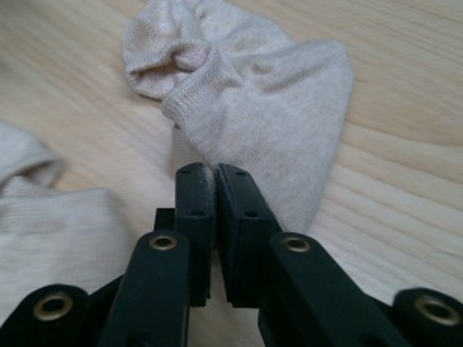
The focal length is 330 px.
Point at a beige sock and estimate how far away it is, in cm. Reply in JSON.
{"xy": [251, 88], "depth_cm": 11.3}
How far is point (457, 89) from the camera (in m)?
0.136
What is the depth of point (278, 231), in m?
0.072
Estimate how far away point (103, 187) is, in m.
0.108
